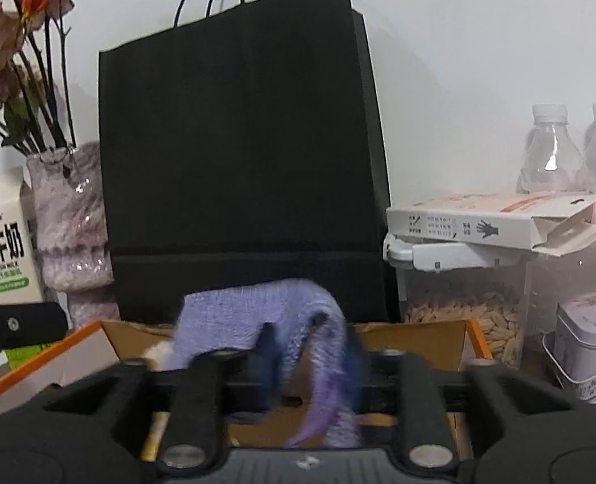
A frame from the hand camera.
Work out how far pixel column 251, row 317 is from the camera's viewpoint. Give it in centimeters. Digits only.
12.6
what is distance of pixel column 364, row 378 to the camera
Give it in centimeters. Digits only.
9.2
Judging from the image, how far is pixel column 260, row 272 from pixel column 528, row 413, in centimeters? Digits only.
26.3
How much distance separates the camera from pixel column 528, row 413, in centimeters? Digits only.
6.8
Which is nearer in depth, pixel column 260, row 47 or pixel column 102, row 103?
pixel column 260, row 47
